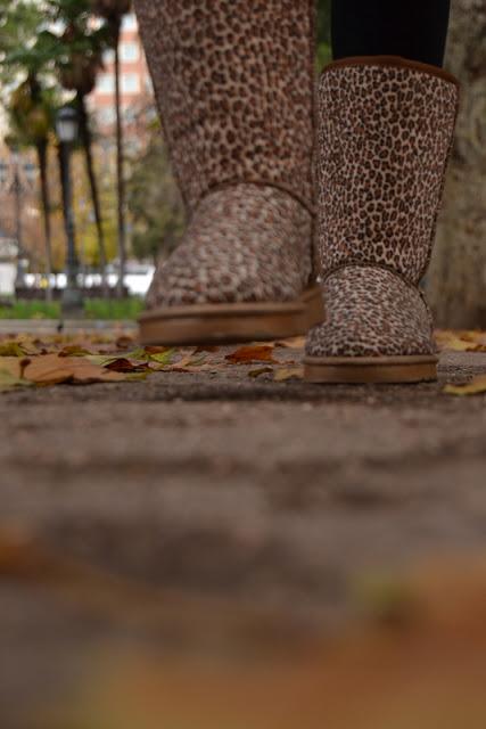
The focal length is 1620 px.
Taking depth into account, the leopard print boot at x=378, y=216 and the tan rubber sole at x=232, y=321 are 19 centimeters apart.
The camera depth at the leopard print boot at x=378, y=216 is 161 centimeters.
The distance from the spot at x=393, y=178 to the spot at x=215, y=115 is 19 centimeters.
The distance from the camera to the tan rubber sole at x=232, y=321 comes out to 153 centimeters.
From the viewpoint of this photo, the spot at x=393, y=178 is 161 centimeters away.
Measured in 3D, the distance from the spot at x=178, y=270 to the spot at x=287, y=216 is 12 centimeters.
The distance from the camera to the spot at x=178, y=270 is 154 centimeters.
